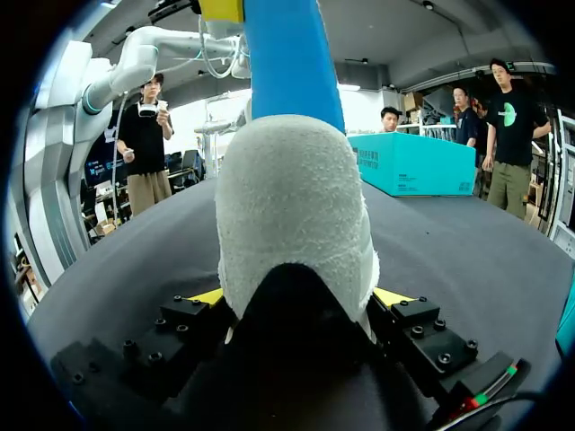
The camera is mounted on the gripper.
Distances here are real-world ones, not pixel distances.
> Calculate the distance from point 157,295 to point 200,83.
Approx. 563.1 cm
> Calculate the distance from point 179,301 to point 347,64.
Approx. 533.9 cm
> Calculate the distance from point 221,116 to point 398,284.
Approx. 212.3 cm
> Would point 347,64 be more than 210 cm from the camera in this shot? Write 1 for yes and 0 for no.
1
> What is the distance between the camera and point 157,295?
Approx. 12.8 cm
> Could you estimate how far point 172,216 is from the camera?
Approx. 33.9 cm
